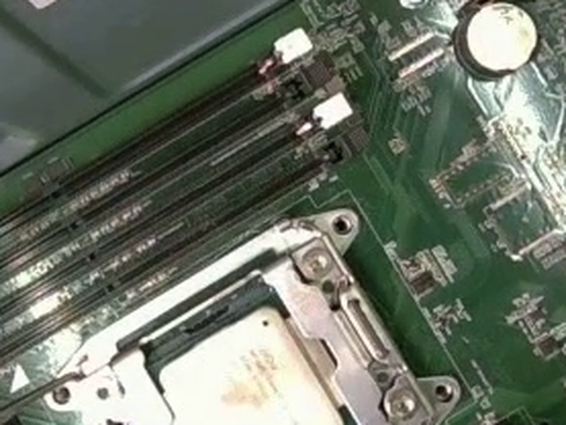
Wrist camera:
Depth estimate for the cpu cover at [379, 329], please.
23.1 centimetres.
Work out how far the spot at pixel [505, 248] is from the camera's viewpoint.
23.8 centimetres.
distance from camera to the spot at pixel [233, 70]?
23.1 centimetres.
